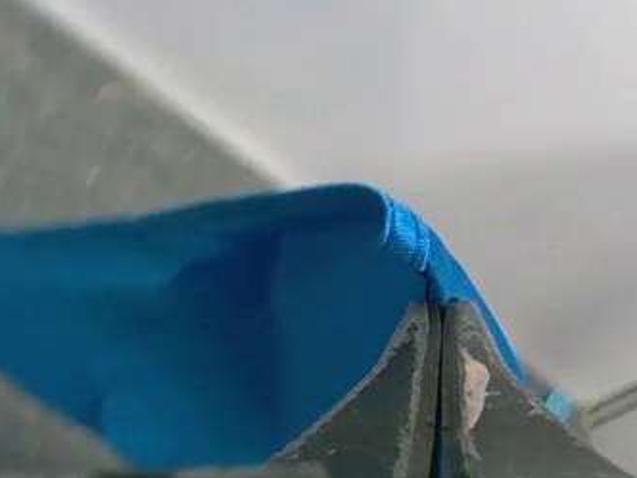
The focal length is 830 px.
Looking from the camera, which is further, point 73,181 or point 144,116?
point 144,116

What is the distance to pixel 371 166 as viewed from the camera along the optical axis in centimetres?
96.7

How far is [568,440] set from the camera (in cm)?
8.3

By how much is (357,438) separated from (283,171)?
35.16 inches

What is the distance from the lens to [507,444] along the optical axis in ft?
0.27

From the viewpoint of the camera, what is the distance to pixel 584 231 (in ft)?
3.31

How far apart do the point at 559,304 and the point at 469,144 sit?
29.9cm

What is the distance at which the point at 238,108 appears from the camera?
0.93 meters

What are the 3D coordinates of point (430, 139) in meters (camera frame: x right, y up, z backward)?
(0.129, 0.114, -0.936)

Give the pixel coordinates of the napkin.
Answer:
[144, 306]

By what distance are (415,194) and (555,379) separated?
41.3cm

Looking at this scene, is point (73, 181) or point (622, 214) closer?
point (73, 181)

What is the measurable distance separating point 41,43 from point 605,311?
76.5 centimetres

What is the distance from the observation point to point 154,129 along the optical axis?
0.86 meters

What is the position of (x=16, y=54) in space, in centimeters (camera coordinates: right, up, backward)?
(-26.5, 16.5, -78.5)

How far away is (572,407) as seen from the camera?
1.20m

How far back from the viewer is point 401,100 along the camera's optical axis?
2.979ft
